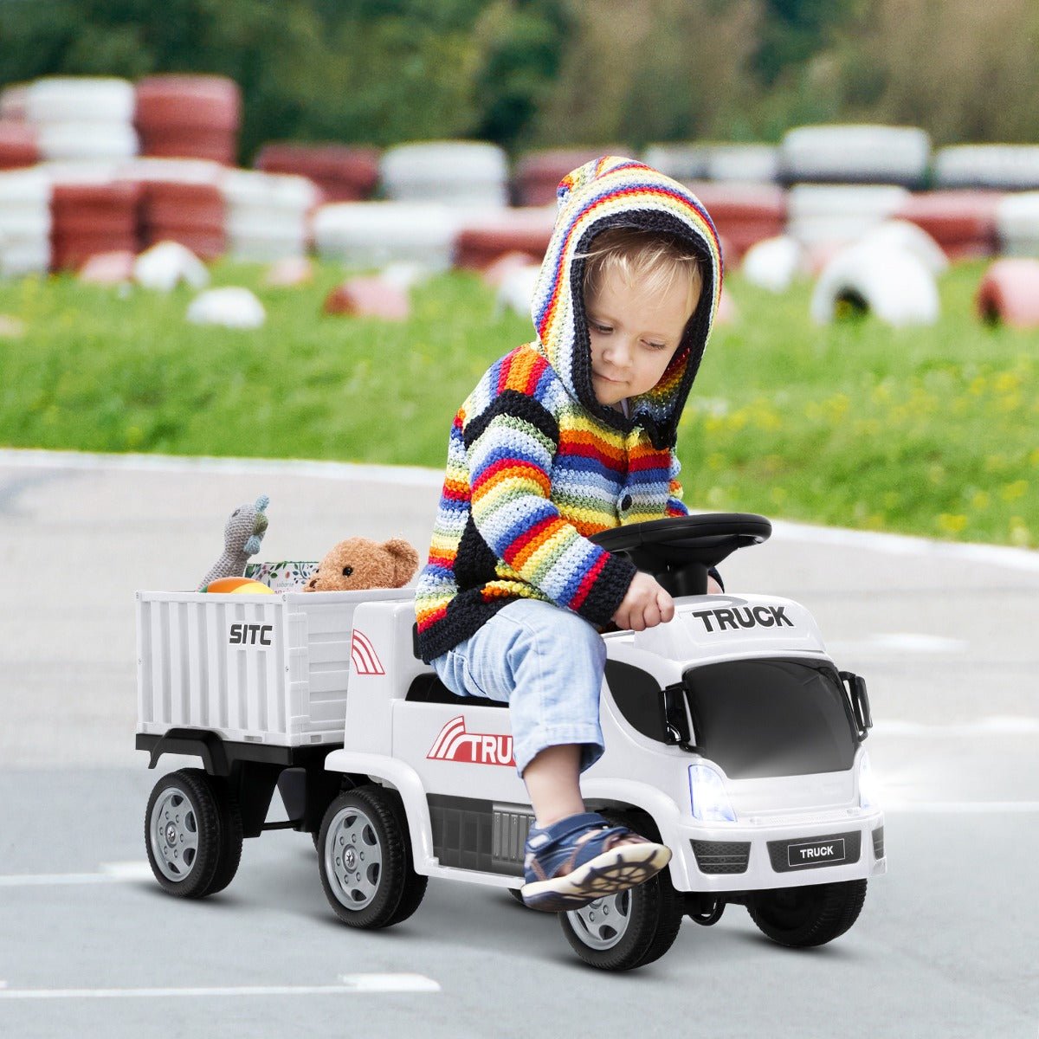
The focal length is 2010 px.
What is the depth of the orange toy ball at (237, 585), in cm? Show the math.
Endpoints: (202, 589), (272, 590)
Actual size ≈ 19.6 cm
Size in the image = sqrt((272 - 202)^2 + (590 - 589)^2) = 70 px
Distance from the camera = focal length * actual size / size in the image = 2010 * 19.6 / 70 = 562.8 cm
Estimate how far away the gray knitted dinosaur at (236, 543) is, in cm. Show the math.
Endpoints: (267, 496), (199, 590)
Actual size ≈ 33.5 cm
Size in the image = sqrt((267 - 199)^2 + (590 - 496)^2) = 116 px
Distance from the camera = focal length * actual size / size in the image = 2010 * 33.5 / 116 = 580.5 cm
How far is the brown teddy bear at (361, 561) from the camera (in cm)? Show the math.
Endpoints: (315, 569), (418, 566)
Actual size ≈ 27.8 cm
Size in the image = sqrt((418 - 315)^2 + (569 - 566)^2) = 103 px
Distance from the camera = focal length * actual size / size in the image = 2010 * 27.8 / 103 = 542.5 cm
